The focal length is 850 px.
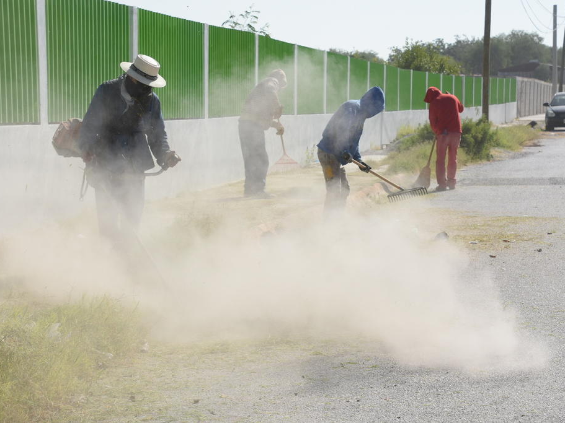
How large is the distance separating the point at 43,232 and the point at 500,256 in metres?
4.31

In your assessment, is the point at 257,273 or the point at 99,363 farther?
the point at 257,273

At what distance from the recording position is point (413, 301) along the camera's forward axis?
5720mm

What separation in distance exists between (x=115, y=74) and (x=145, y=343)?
5822 mm

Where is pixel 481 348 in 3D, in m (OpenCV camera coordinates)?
(1.10, 0.76, 4.69)

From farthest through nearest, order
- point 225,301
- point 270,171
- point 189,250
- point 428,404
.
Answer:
point 270,171 → point 189,250 → point 225,301 → point 428,404

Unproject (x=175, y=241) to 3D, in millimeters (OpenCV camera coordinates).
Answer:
(-928, 264, 7365)

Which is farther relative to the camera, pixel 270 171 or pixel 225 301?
pixel 270 171

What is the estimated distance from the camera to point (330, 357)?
459 cm

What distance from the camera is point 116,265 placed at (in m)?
6.34

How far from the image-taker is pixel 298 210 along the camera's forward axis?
9.74 m

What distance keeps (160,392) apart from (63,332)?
746 mm

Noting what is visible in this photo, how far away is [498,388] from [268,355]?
126 centimetres

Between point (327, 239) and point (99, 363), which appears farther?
point (327, 239)

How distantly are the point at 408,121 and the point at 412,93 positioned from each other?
1.36m

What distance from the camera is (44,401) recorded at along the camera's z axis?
3.80 m

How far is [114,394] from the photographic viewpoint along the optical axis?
403 cm

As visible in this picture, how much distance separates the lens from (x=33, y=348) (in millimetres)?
4017

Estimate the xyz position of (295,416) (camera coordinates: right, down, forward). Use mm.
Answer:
(57, 905, 3734)

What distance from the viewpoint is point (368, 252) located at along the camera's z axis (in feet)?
24.9

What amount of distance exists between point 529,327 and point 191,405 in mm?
2321

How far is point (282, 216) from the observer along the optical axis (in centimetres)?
933

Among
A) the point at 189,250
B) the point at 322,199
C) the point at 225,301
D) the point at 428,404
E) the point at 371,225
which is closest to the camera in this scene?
the point at 428,404
